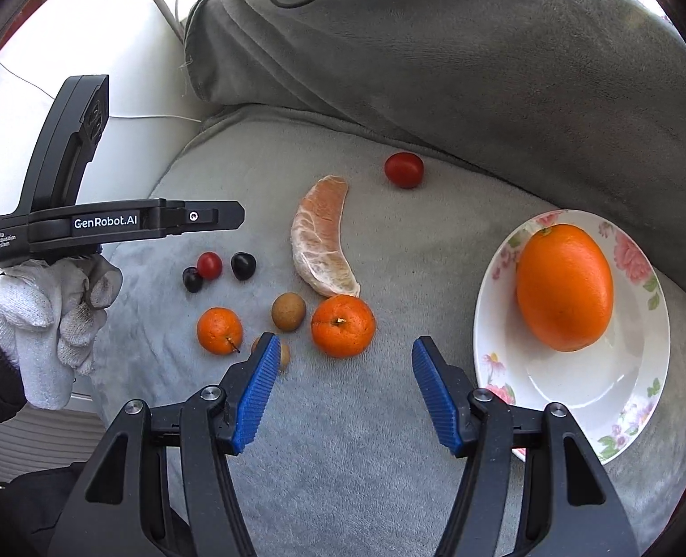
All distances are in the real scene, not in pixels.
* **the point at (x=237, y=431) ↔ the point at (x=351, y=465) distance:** 0.124 meters
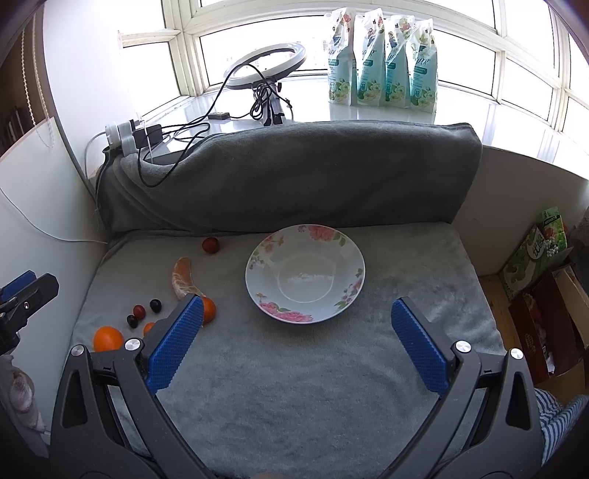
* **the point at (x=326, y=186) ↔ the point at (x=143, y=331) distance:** 0.405 meters
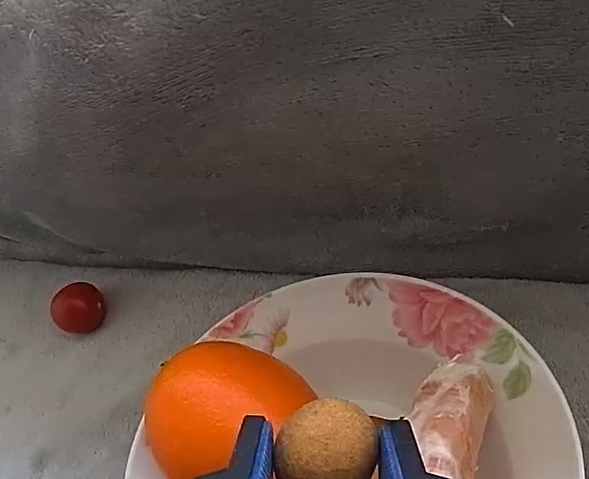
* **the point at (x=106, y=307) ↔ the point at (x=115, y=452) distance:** 0.092 meters
